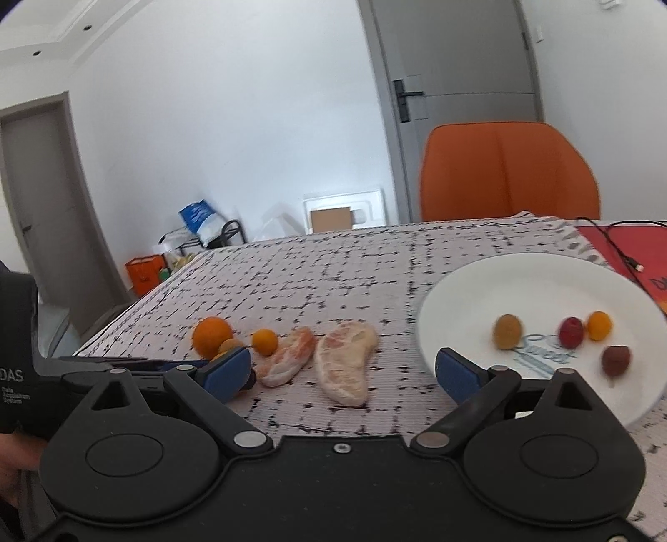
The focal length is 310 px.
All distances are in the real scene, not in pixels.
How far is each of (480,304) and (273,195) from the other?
1748 mm

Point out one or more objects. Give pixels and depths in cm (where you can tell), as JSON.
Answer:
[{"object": "black cable", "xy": [631, 262]}, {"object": "larger peeled segment", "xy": [346, 367], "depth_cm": 22.2}, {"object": "white plate", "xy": [521, 292], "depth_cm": 25.0}]

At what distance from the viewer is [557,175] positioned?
0.60 metres

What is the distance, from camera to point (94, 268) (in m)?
2.06

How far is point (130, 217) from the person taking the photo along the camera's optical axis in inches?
84.09

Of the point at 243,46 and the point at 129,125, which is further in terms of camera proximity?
the point at 129,125

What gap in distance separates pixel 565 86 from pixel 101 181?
3.27 metres

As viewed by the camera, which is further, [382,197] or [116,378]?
[382,197]

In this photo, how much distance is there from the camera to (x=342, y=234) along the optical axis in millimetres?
515

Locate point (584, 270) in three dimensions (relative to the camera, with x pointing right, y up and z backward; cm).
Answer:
(22.3, 0.5, -22.3)

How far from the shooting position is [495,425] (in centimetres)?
5.7

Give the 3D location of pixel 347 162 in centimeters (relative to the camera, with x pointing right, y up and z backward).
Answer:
(2.7, 62.1, -164.2)

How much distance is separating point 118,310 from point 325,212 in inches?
79.84

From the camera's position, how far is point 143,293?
7.449ft

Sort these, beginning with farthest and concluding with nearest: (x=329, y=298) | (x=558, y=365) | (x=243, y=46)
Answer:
(x=243, y=46), (x=329, y=298), (x=558, y=365)

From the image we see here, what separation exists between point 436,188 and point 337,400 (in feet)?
1.80

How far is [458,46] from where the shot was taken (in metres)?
1.19

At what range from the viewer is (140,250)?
7.444 feet
